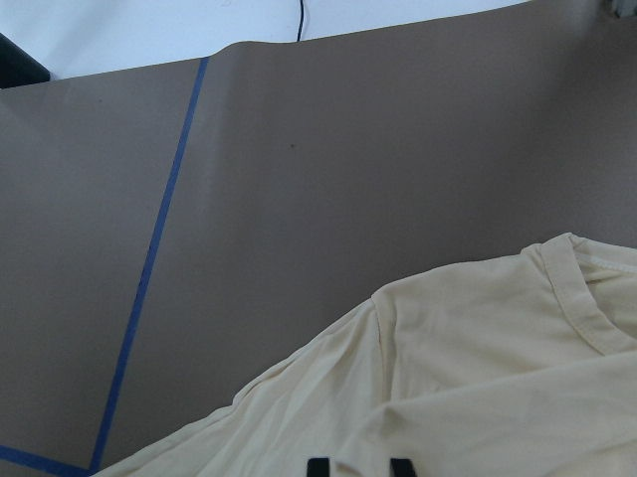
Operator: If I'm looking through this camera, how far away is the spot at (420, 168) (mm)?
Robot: 348 mm from the camera.
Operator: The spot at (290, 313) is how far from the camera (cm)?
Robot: The depth is 34.2 cm.
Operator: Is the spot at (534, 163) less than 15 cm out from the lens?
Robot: nope
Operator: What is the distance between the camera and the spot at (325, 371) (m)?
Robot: About 0.316 m from the camera.
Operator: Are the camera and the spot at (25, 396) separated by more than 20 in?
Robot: nope
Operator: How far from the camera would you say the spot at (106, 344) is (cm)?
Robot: 38.9 cm or so.
